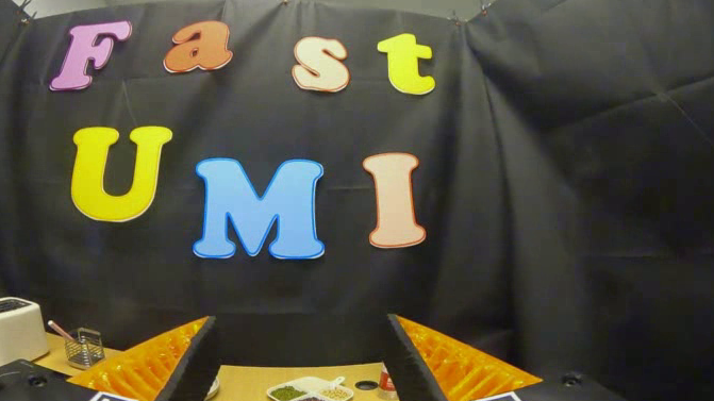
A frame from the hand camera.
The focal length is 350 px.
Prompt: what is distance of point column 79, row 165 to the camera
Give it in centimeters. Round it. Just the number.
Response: 77

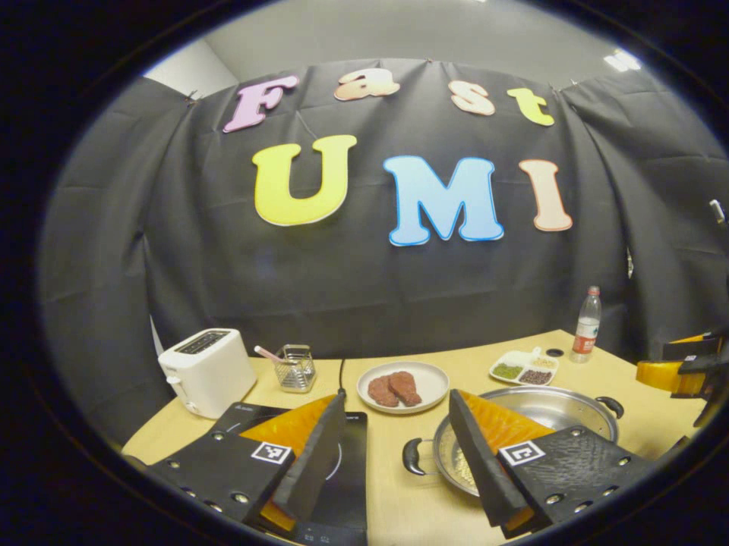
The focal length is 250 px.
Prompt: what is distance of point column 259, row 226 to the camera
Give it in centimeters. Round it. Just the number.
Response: 71

